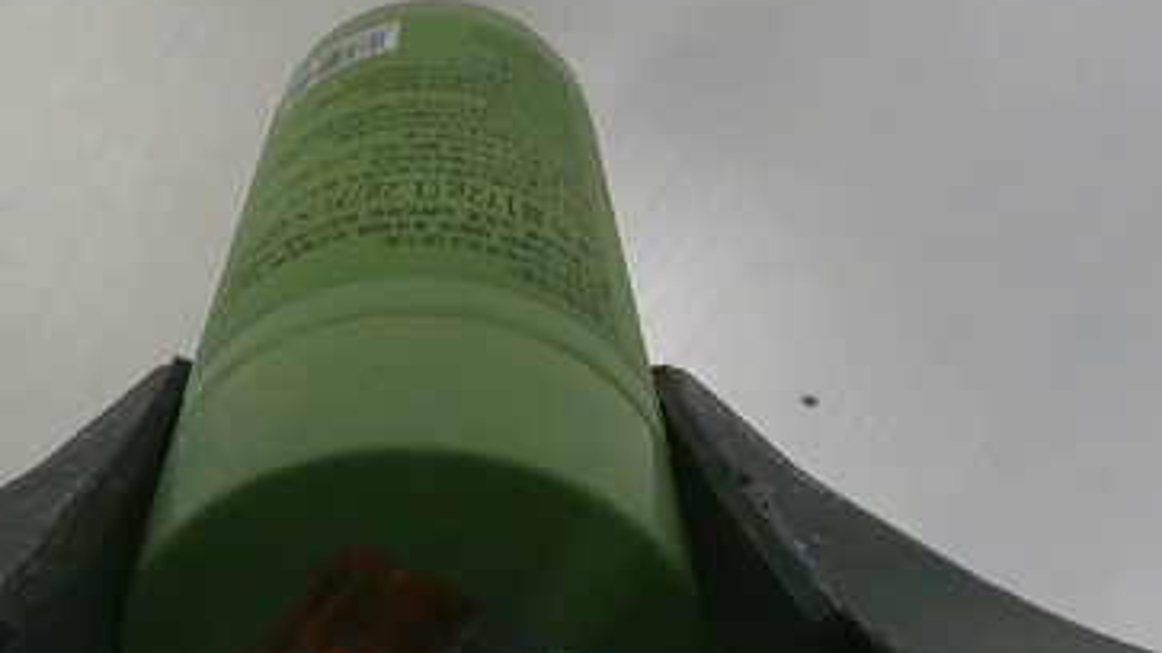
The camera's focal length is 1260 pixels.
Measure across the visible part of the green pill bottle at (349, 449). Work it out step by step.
Actual size ≈ 4.6 cm
Edge pixels: (162, 487), (652, 389)
Size in pixels = sqrt((652 - 162)^2 + (487 - 389)^2) = 500 px
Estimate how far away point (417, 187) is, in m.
0.132
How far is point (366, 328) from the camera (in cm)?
10.8
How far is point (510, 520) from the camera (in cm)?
9.8
